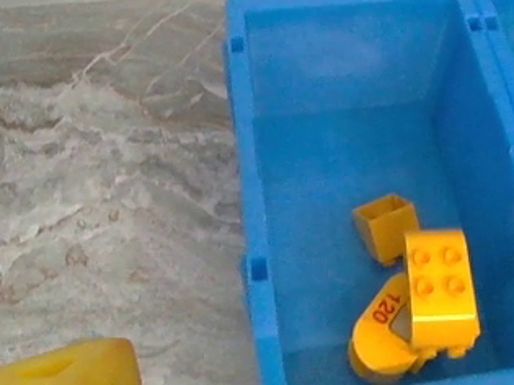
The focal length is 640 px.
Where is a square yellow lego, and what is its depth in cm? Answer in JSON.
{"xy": [384, 219], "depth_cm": 40.0}
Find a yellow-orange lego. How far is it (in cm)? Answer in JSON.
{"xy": [446, 322], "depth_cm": 31.7}
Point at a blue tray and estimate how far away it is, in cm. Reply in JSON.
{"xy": [369, 93], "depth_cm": 46.7}
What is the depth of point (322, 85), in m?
0.450
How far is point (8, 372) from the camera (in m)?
0.078
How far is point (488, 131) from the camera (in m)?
0.368
